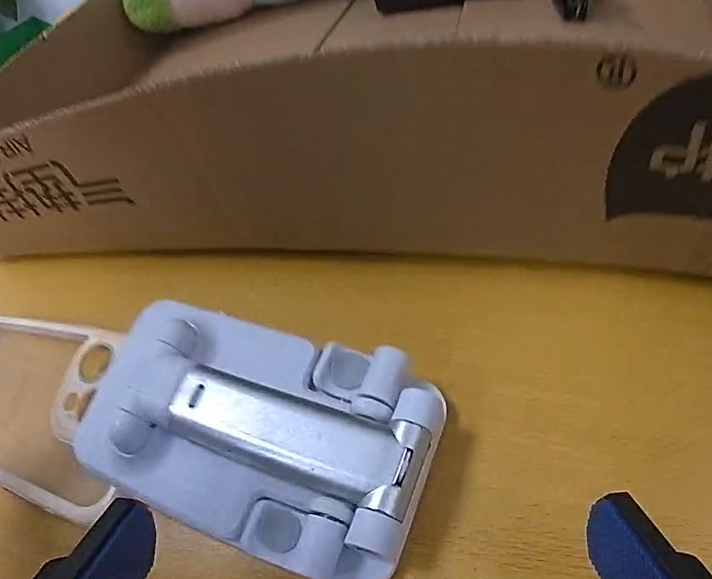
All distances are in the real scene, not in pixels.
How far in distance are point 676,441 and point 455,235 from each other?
96mm

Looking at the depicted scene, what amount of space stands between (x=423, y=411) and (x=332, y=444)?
2.5 centimetres

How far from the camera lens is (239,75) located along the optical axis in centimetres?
13.5

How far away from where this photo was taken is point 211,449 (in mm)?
136

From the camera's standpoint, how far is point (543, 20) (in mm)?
276

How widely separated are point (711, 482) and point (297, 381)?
125 millimetres

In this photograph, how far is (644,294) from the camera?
6.24 inches

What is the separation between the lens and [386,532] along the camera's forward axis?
0.117 meters

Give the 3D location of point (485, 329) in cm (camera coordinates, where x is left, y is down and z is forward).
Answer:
(-4.2, 1.3, 16.6)

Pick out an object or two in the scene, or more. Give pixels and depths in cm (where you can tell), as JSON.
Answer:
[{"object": "cardboard box", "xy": [369, 155], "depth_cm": 15.1}, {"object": "clear phone case", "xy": [10, 403]}, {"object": "yellow table", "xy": [626, 394], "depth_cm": 14.0}]

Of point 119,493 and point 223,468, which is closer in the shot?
point 223,468

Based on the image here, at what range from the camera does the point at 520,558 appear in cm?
12.0

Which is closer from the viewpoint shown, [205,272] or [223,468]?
[223,468]

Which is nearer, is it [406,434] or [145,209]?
[406,434]

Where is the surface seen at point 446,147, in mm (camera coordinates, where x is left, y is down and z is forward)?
(-25, -40, 142)

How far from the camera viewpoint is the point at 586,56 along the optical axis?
0.345 ft

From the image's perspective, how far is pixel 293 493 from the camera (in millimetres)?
128

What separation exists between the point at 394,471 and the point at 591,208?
9.5 centimetres
